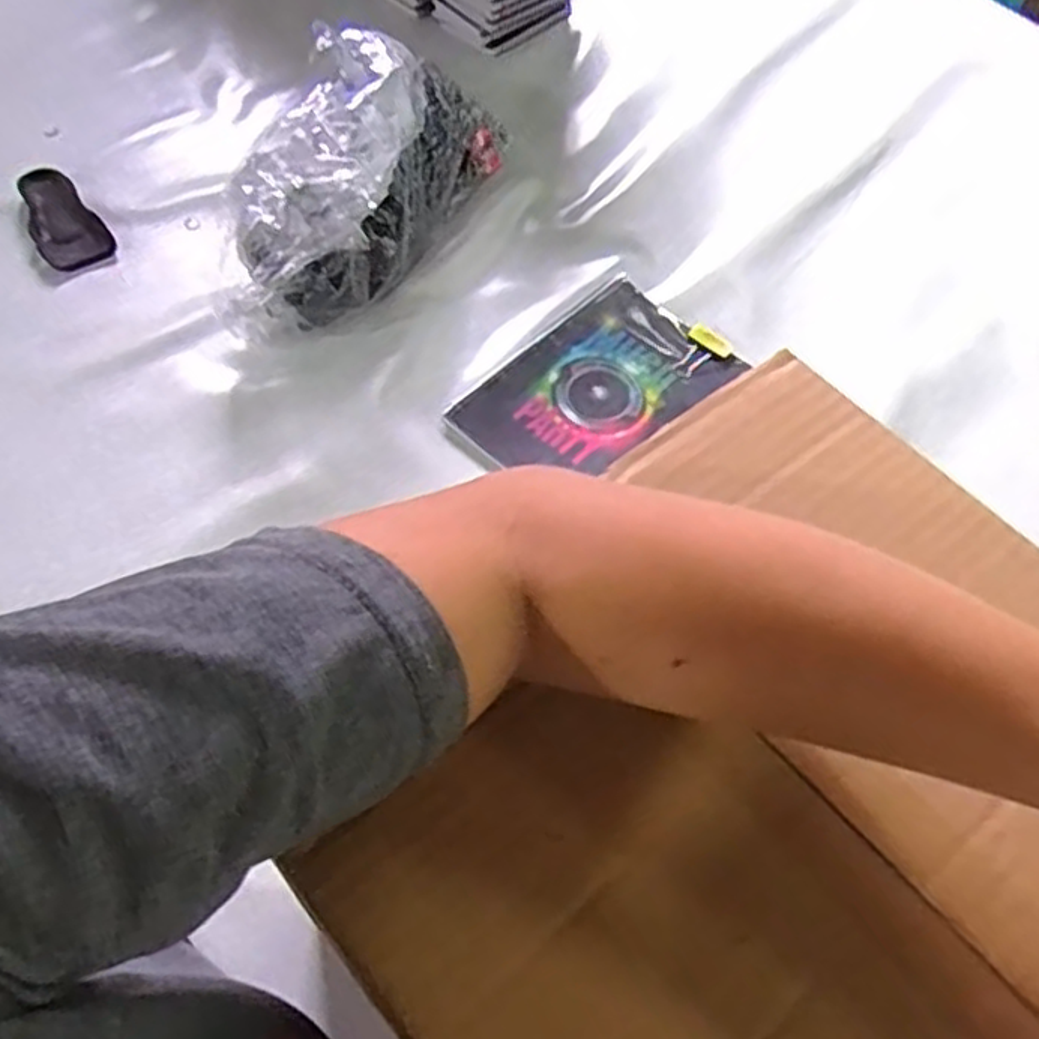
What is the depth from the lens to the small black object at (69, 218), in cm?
83.6
